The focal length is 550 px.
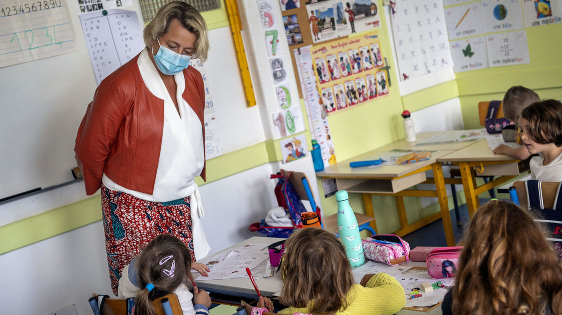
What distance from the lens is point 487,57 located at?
4637 mm

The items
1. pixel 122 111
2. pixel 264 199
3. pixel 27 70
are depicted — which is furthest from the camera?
pixel 264 199

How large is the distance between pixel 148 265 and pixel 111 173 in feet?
2.06

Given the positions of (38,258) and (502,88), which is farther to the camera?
(502,88)

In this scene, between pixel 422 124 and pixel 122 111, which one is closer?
pixel 122 111

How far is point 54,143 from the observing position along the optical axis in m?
2.83

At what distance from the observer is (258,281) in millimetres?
2082

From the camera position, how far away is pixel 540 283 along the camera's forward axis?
122 centimetres

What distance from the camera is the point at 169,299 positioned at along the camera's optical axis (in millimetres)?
1708

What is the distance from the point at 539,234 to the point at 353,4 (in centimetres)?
319

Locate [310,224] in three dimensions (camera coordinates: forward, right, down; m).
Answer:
(2.20, 0.12, 0.27)

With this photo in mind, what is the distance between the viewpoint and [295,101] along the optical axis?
3.73 meters

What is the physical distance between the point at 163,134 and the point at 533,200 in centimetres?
143

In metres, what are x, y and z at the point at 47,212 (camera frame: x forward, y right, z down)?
(2.80, -1.19, 0.28)

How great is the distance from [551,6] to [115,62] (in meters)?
3.18

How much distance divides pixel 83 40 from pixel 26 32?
28 cm

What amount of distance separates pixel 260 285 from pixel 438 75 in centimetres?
330

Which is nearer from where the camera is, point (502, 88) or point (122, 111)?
point (122, 111)

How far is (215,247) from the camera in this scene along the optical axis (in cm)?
344

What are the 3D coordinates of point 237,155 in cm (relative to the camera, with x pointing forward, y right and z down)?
(350, -28, -1)

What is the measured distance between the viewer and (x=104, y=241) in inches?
118

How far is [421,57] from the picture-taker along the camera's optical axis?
4629 millimetres

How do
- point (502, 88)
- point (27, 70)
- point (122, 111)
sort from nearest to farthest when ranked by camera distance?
point (122, 111), point (27, 70), point (502, 88)
